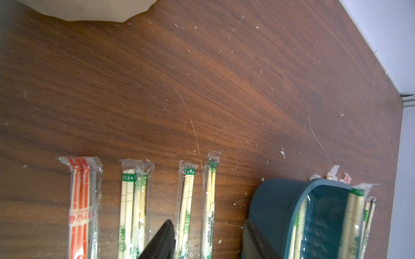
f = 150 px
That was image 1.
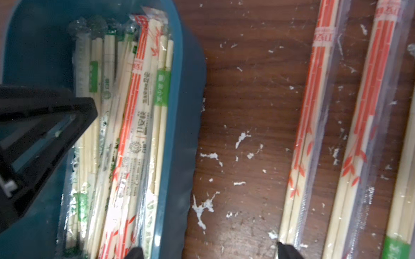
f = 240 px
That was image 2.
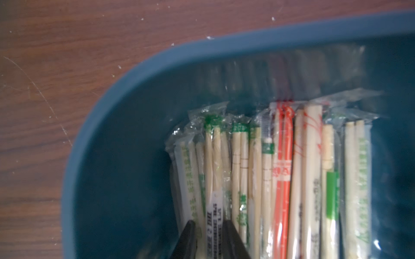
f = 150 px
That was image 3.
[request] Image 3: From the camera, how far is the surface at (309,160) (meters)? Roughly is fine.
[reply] 0.08 metres
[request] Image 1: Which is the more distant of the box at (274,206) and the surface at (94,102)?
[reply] the box at (274,206)
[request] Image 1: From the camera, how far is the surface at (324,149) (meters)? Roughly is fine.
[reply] 0.28 metres
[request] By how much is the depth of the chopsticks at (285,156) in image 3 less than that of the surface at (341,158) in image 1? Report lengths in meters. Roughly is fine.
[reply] 0.23 metres
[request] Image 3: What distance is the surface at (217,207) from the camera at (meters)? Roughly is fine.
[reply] 0.09 metres
